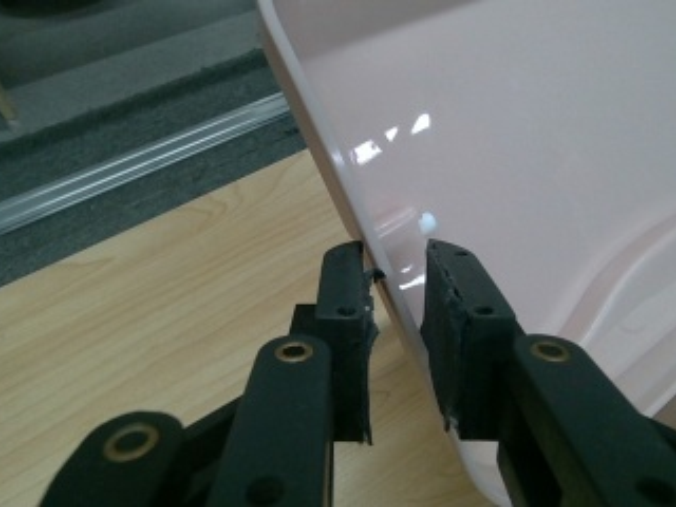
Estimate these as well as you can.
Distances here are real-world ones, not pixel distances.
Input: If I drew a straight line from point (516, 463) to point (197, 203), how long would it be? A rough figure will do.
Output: Roughly 30 cm in a straight line.
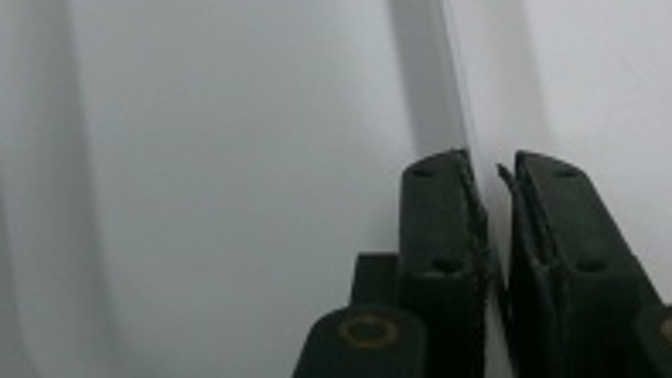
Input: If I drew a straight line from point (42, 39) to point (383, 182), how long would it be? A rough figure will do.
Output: Roughly 6 cm in a straight line.
